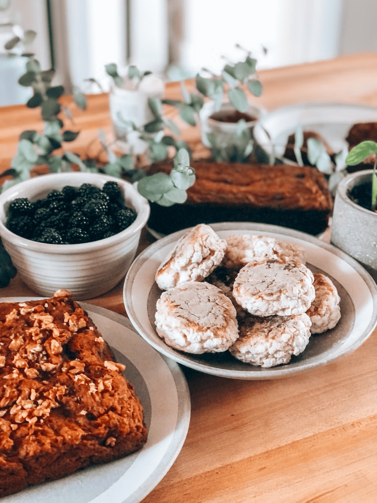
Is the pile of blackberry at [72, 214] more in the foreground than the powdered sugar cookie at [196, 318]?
No.
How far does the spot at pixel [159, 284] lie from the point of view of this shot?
The spot at pixel [159, 284] is at a depth of 66.4 centimeters.
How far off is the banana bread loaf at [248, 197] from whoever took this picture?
By my estimate, the banana bread loaf at [248, 197] is 77.6 centimeters from the camera.
